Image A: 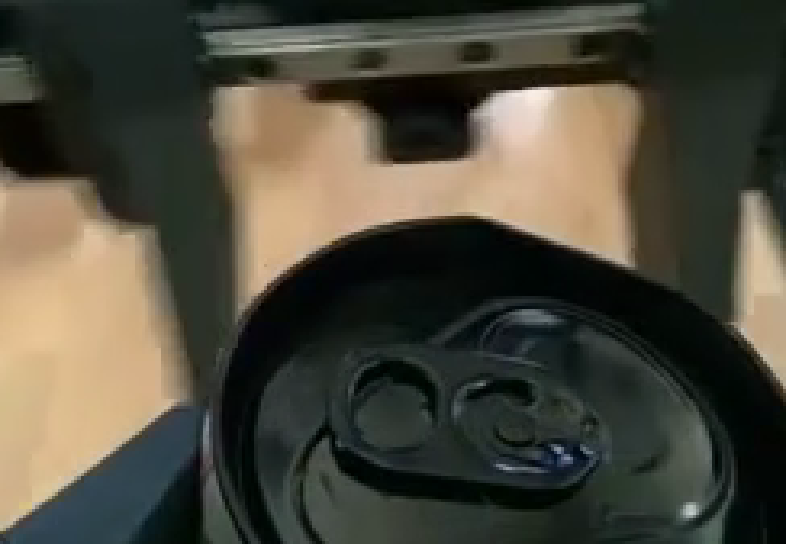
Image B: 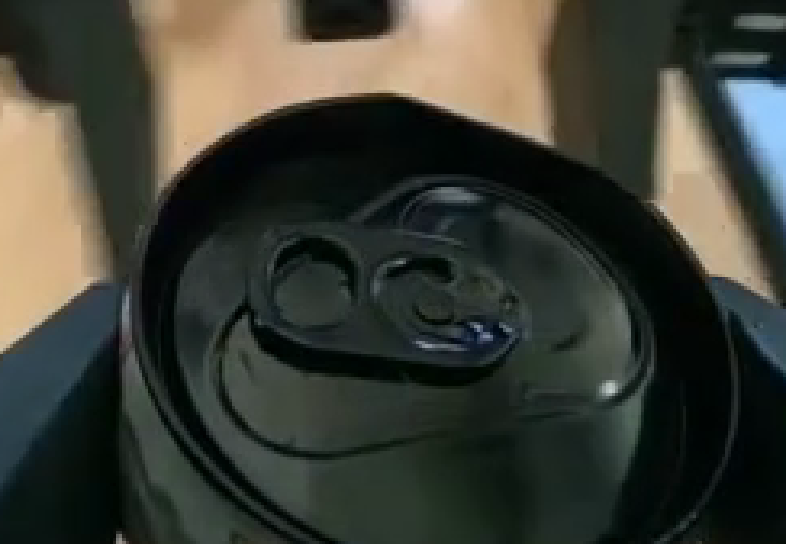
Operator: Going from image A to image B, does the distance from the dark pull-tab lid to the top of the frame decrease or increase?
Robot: Decrease
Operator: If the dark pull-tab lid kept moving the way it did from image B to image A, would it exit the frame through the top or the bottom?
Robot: The bottom
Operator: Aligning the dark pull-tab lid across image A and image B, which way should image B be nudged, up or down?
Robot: Down
